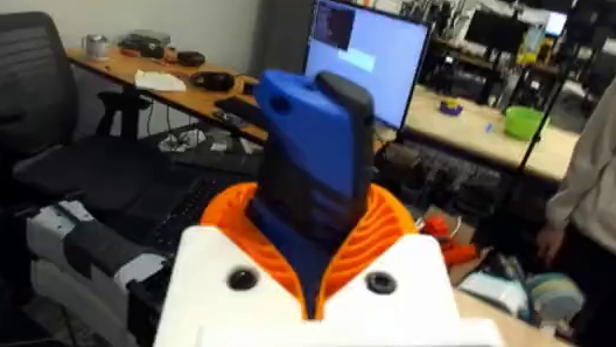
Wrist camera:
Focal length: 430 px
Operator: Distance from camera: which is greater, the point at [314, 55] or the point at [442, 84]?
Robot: point at [442, 84]
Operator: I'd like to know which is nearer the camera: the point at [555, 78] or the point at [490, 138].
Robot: point at [490, 138]
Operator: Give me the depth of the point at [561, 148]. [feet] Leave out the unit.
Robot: 7.3
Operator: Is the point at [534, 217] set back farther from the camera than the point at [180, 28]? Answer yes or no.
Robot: no
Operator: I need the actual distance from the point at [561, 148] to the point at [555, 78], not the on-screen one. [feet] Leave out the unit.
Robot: 3.4
